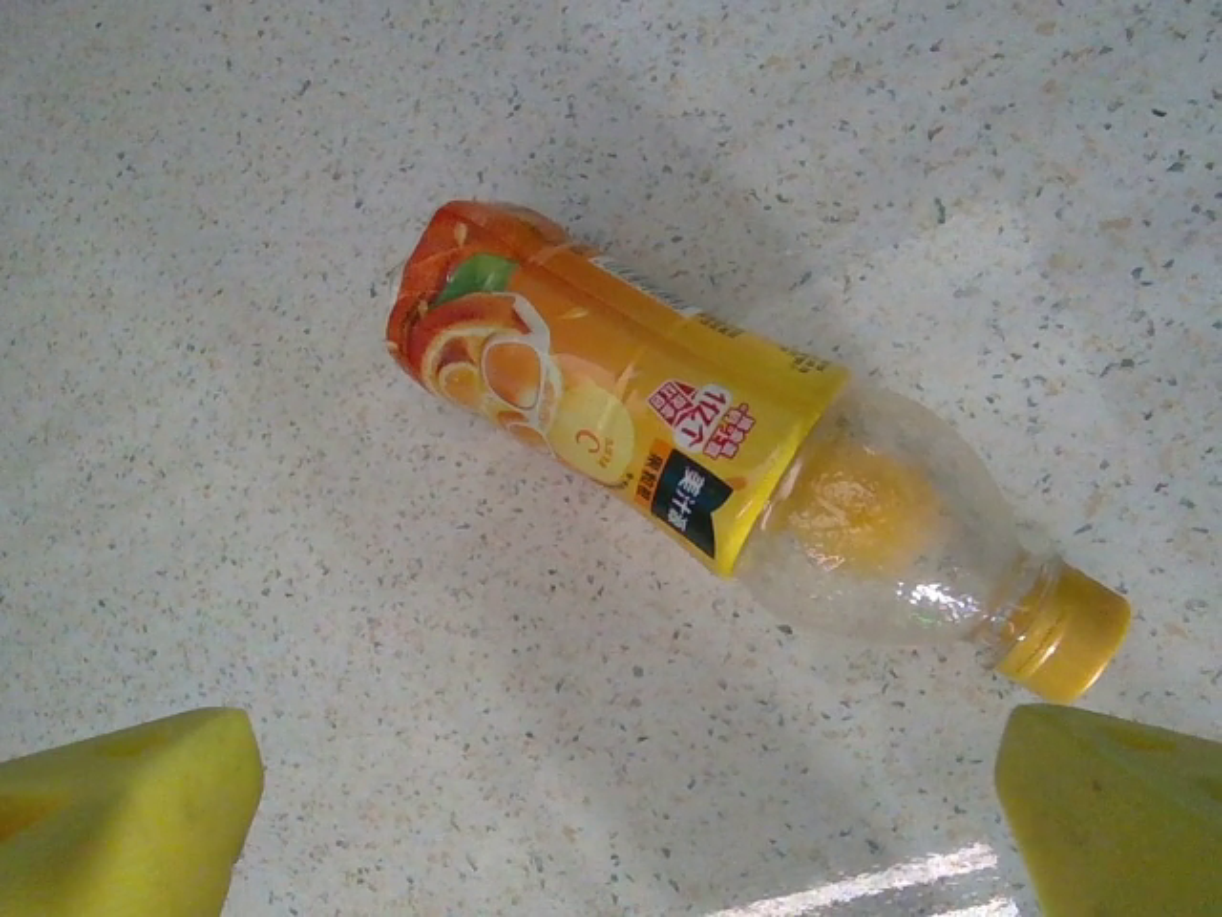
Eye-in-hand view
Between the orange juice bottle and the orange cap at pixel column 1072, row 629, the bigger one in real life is the orange juice bottle.
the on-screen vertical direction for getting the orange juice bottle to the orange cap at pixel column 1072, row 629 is down
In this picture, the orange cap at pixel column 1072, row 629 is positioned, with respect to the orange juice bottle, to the right.
